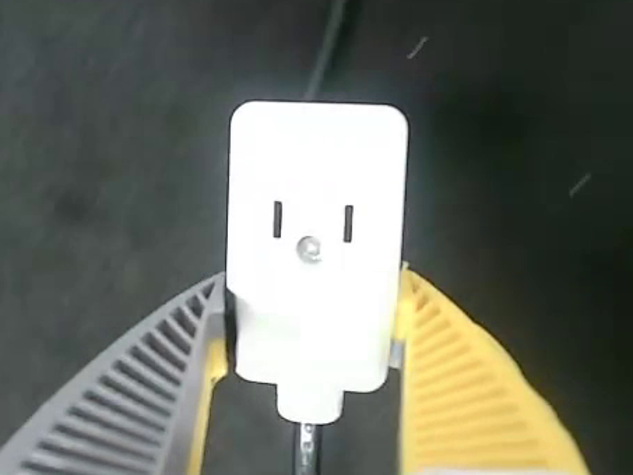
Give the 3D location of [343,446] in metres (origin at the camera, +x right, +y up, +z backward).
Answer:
(0.007, -0.056, -0.176)

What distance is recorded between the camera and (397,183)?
11.3 cm

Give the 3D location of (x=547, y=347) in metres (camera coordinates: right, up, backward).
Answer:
(0.058, -0.028, -0.167)

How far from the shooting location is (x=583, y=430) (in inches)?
6.84

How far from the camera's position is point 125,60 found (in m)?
0.15

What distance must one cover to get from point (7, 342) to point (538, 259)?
5.53 inches

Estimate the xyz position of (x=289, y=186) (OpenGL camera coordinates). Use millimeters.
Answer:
(-5, 9, -115)

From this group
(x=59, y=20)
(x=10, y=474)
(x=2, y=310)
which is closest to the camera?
(x=10, y=474)

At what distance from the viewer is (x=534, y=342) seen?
16.7cm

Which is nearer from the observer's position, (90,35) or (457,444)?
(457,444)

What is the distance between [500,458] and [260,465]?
107 mm

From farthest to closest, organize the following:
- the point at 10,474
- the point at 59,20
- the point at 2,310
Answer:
1. the point at 2,310
2. the point at 59,20
3. the point at 10,474

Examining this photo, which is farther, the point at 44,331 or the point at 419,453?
the point at 44,331

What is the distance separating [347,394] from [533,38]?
100 mm

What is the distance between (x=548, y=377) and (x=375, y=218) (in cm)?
8.3

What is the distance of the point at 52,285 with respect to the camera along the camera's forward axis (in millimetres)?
166

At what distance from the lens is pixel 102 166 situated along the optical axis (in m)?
0.16

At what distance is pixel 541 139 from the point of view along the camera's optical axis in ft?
0.50

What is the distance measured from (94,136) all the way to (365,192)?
78mm

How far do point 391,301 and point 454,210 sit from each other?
0.05m

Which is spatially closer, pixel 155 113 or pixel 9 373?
pixel 155 113

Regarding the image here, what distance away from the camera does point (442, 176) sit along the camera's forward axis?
0.511 ft

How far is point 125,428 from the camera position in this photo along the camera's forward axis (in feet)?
0.29
